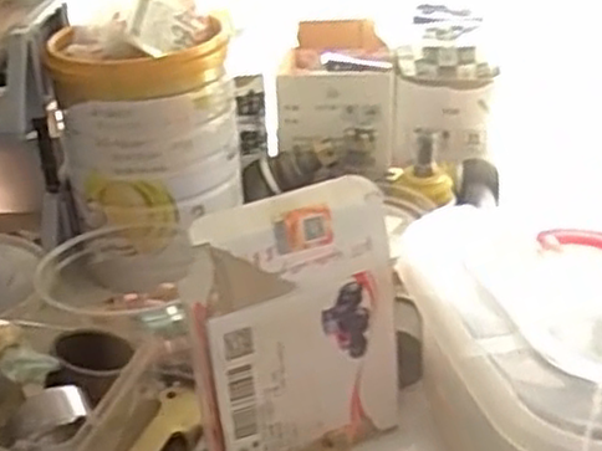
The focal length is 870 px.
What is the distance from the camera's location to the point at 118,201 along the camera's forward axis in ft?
1.929

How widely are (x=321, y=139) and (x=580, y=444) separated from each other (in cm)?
40.3

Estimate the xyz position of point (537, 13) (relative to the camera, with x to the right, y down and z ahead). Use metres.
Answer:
(0.498, -0.453, 1.903)

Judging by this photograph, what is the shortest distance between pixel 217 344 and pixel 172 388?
0.098 metres

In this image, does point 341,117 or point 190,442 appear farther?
point 341,117

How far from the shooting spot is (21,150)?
2.363 feet

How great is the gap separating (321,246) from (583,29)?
162.7cm

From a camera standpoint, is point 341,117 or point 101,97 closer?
point 101,97

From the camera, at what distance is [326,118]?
0.698 meters

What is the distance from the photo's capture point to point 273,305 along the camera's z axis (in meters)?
0.424

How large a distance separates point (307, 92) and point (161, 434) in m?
0.321

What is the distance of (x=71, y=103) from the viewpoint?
0.567m

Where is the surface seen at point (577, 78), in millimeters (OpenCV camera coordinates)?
(591, -317, 1938)

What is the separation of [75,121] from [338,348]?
246 mm

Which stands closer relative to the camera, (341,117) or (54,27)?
(54,27)

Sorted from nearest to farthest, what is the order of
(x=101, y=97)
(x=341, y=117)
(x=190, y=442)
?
1. (x=190, y=442)
2. (x=101, y=97)
3. (x=341, y=117)

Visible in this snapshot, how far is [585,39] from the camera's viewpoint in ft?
6.211

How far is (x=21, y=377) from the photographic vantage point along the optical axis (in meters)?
0.437

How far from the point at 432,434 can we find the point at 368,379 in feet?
0.152

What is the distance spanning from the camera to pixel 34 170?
0.745 m

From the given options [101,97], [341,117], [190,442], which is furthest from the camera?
[341,117]

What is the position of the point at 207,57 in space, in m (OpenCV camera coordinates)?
(-0.062, -0.109, 0.561)

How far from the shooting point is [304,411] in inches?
17.88
